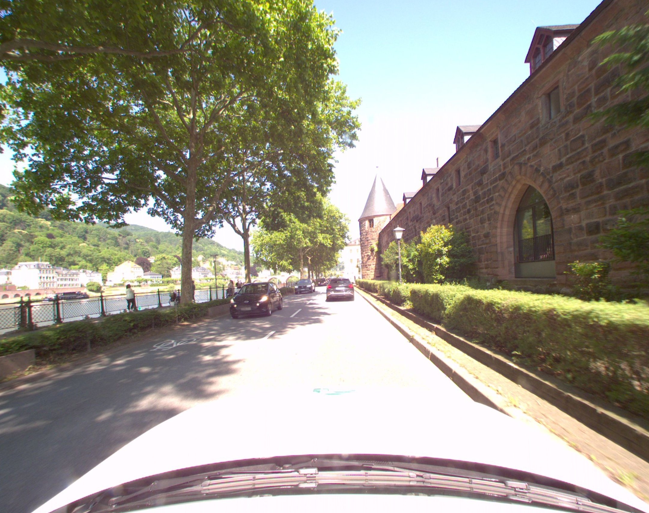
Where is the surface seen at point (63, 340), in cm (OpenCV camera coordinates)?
(-573, 183, 649)

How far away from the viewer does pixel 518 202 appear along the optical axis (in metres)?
13.8

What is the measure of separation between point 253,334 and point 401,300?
19.5 feet

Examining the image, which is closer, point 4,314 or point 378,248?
point 4,314

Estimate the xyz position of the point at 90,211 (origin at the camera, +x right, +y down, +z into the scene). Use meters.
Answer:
(-14.45, -2.68, 18.73)

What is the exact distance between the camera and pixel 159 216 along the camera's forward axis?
23.8 meters

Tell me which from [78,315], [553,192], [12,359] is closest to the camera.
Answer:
[12,359]

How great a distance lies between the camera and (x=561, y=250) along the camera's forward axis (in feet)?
34.2

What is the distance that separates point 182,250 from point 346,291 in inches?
373

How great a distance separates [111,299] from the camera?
16701 mm

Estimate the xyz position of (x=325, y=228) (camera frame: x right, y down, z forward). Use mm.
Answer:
(309, -4636, 51235)

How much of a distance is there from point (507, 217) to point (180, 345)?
14.9m

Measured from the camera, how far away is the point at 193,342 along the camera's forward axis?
773 cm

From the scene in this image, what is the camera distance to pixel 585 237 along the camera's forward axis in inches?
374

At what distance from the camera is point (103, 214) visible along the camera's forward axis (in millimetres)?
19944

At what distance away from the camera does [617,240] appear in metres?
6.44

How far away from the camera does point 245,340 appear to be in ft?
24.5

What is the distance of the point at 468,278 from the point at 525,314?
14537mm

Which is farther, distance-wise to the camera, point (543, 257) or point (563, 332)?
point (543, 257)

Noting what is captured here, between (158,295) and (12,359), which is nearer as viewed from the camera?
(12,359)

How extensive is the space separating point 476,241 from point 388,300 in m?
7.27

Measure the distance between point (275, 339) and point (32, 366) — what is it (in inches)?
186

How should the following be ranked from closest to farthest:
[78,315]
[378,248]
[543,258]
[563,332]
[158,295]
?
1. [563,332]
2. [543,258]
3. [78,315]
4. [158,295]
5. [378,248]
